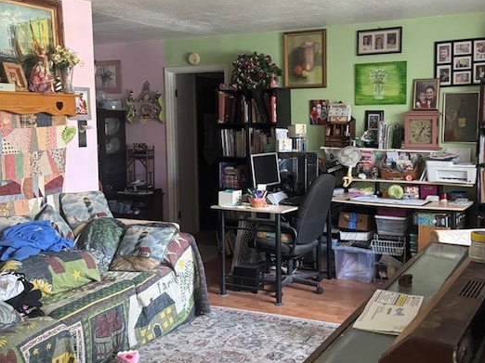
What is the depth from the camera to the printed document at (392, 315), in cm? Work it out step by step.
Opposite edges: (352, 326), (423, 297)
Real size parallel to the image plane: about 19.4 cm
Size in pixels = sqrt((423 - 352)^2 + (326 - 297)^2) = 77 px
Focal length: about 550 px
Depth = focal length * real size / size in pixels = 550 * 19.4 / 77 = 138.6 cm
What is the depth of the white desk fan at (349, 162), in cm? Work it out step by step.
Opposite edges: (347, 146), (347, 187)
Real size parallel to the image plane: about 38.0 cm
Size in pixels = 187 - 146 = 41 px
Depth = focal length * real size / size in pixels = 550 * 38.0 / 41 = 509.8 cm
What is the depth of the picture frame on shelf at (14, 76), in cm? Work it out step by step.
Opposite edges: (11, 62), (19, 90)
Real size parallel to the image plane: about 20.0 cm
Size in pixels = sqrt((19 - 11)^2 + (90 - 62)^2) = 29 px
Depth = focal length * real size / size in pixels = 550 * 20.0 / 29 = 379.3 cm
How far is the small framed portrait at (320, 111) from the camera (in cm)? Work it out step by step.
Opposite edges: (318, 99), (318, 125)
Real size parallel to the image plane: about 25.8 cm
Size in pixels = 125 - 99 = 26 px
Depth = focal length * real size / size in pixels = 550 * 25.8 / 26 = 545.8 cm
